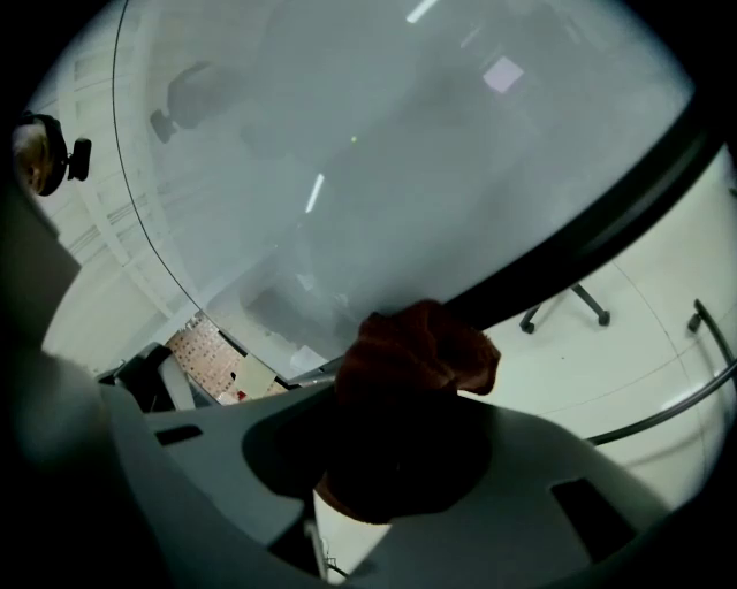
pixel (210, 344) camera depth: 1.87 metres.
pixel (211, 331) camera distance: 1.95 metres.
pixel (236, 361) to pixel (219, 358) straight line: 0.25 metres.
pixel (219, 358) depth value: 1.87 metres.
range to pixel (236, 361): 1.99 metres.
